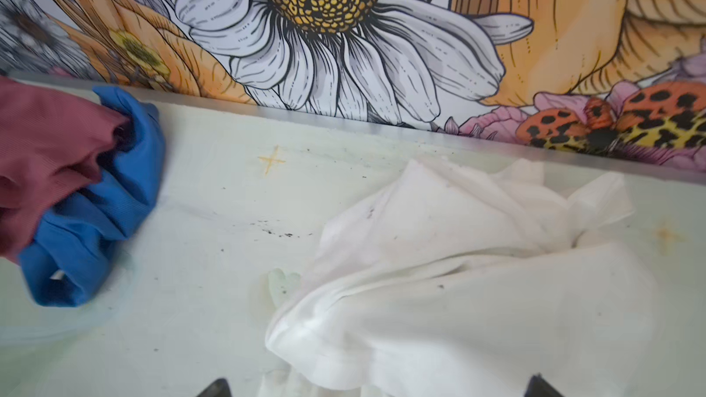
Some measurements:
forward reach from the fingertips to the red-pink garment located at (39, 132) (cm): 24.2
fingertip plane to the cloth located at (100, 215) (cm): 20.6
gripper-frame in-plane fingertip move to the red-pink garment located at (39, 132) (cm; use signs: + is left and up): (33.2, 3.3)
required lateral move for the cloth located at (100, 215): left
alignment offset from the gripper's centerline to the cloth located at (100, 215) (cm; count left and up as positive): (27.1, -3.6)
